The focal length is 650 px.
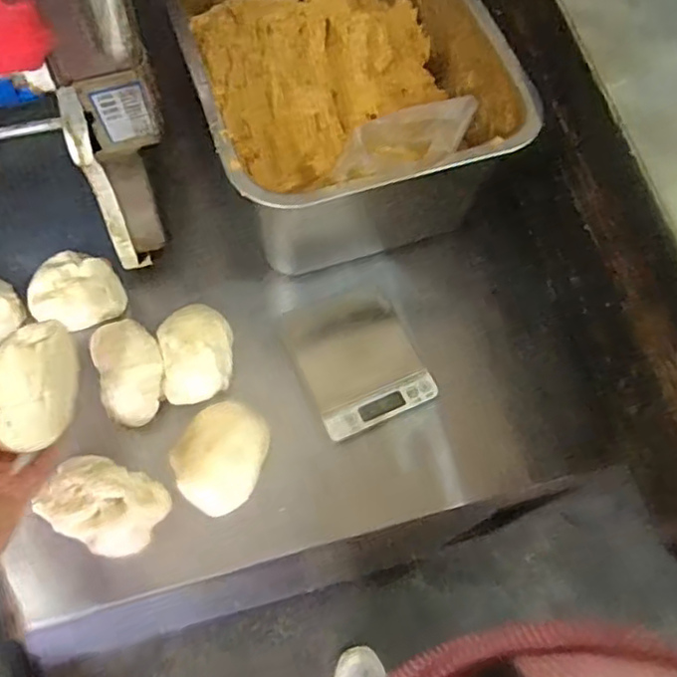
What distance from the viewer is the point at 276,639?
1240mm

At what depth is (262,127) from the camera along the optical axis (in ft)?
2.06

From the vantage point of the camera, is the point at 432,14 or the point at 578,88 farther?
the point at 432,14

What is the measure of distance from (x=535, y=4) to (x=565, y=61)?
2.77 inches

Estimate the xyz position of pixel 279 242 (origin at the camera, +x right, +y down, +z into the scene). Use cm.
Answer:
(-5.3, -8.5, 57.8)

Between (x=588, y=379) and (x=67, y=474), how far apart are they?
44.3 centimetres

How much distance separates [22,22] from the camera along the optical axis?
1.047ft

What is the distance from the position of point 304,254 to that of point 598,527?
1.01m

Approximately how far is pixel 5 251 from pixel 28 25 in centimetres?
34.4

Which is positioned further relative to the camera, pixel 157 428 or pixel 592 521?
pixel 592 521

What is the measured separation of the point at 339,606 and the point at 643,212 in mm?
1024

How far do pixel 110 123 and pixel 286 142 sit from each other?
21.9 centimetres

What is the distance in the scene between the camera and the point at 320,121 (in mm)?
631

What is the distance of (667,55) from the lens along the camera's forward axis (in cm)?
53.0

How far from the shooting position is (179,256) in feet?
2.46

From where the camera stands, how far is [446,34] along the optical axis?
0.62 m

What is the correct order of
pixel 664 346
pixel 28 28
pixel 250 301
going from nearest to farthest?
pixel 28 28 < pixel 664 346 < pixel 250 301

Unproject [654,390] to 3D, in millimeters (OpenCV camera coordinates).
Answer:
(238, 39, 490)

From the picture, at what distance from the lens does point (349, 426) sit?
553 millimetres

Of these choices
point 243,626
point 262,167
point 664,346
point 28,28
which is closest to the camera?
point 28,28

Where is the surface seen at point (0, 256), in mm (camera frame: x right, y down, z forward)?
(-321, -78, 617)

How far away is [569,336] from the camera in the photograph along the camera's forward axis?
23.32 inches
